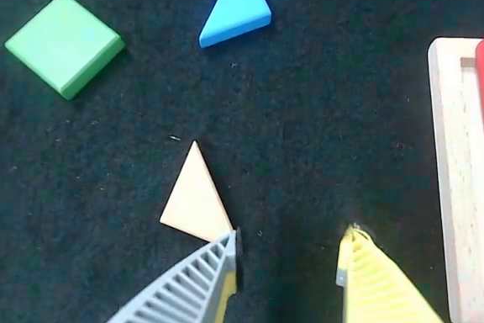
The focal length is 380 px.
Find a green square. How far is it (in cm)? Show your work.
Position in the image: (64, 44)
Endpoints: (36, 15), (95, 74)
Span in the image = √((95 - 36)² + (74 - 15)²) = 83 px
Physical span ≈ 3.6 cm
Distance from the camera = focal length · physical span / span in the image = 380 · 3.6 / 83 = 16.5 cm
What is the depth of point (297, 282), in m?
0.149
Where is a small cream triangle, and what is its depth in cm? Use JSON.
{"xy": [193, 210], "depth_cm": 14.7}
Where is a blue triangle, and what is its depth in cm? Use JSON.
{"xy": [241, 12], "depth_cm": 16.9}
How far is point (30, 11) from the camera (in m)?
0.174
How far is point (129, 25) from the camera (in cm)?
17.3
